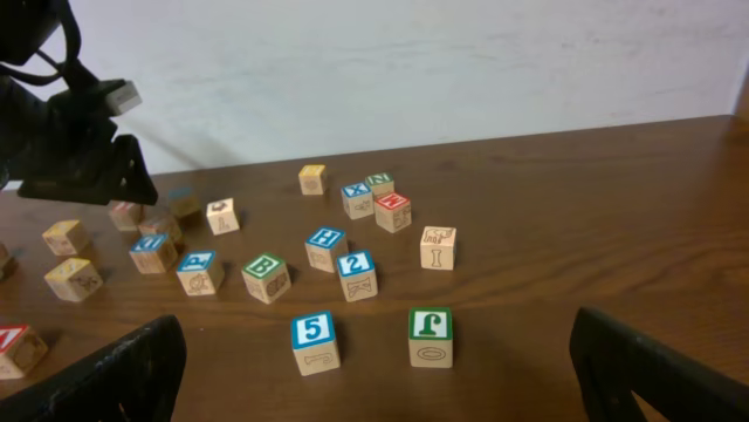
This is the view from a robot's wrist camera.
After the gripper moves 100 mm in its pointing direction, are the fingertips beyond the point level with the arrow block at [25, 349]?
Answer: no
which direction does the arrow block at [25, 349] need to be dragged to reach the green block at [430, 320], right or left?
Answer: right
